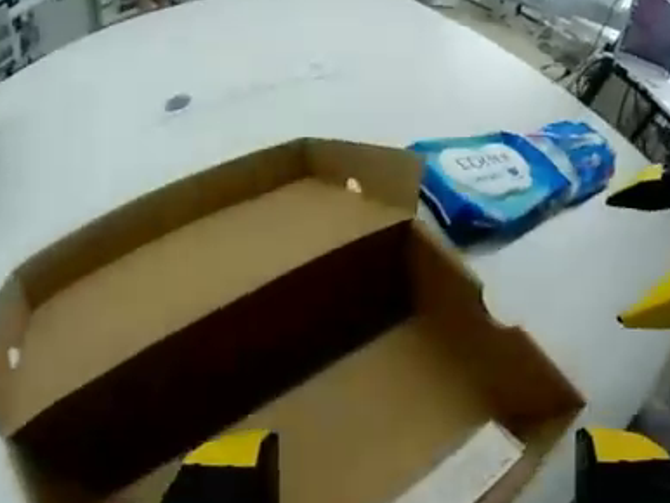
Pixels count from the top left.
**Which is the far one, the surface at column 587, row 205 or the surface at column 613, row 361?**
surface at column 587, row 205

**Which is the far one, the surface at column 122, row 352 or the surface at column 290, row 16?**
surface at column 290, row 16

**Which is the far one, the surface at column 646, row 71 or the surface at column 476, row 325?**
surface at column 646, row 71

**Tell me how far into the scene the surface at column 566, row 316 sits, measured from the camera. [centimetres] Roughly is fine. Leave out the unit.**
28

**Using depth, how far is the surface at column 122, row 352 from the surface at column 646, row 71 in centimetres? Roughly is fine. Leave out the unit.**
101

**Distance of the surface at column 587, row 205 relative to the surface at column 613, row 361 in centimetres? Roughly is fine. Leave out the unit.**
22

